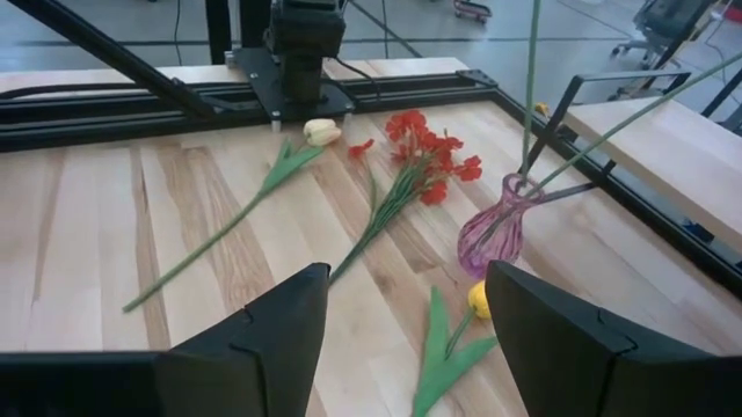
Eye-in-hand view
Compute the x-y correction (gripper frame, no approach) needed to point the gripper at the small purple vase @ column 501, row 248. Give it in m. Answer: 0.117 m right, then 0.110 m down
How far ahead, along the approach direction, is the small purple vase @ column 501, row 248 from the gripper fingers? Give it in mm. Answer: 240 mm
